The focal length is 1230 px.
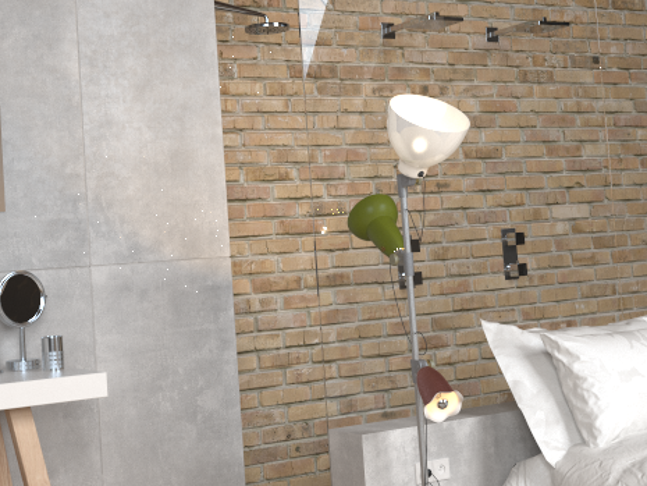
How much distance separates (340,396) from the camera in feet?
14.0

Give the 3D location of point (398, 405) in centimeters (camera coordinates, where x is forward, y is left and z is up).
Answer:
(441, -26, -57)

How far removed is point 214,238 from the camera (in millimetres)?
4759

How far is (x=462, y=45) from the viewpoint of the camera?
463 cm

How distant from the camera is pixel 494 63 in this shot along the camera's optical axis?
4.71 metres

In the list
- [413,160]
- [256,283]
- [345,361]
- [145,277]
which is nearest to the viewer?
[413,160]

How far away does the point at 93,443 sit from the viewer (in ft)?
14.7

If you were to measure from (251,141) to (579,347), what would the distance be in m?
1.82

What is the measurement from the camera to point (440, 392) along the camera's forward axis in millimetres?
3836

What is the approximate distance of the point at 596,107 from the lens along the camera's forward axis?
4977 millimetres

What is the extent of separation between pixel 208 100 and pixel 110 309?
2.94ft

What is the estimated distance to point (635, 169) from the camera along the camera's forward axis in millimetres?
5073

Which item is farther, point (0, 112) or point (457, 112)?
point (0, 112)

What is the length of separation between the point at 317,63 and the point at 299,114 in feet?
3.94

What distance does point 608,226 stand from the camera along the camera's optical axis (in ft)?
16.3

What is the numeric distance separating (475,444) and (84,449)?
138 cm

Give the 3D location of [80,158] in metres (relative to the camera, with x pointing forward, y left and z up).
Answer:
(4.48, 0.89, 0.31)

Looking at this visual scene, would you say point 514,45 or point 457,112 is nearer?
point 457,112

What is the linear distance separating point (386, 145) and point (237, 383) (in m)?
1.11

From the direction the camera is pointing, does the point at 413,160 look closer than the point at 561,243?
Yes

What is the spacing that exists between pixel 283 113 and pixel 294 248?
60cm

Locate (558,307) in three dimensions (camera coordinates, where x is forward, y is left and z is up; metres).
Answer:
(4.82, -0.90, -0.24)

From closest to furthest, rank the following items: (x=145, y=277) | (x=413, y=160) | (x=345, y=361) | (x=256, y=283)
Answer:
(x=413, y=160)
(x=345, y=361)
(x=145, y=277)
(x=256, y=283)
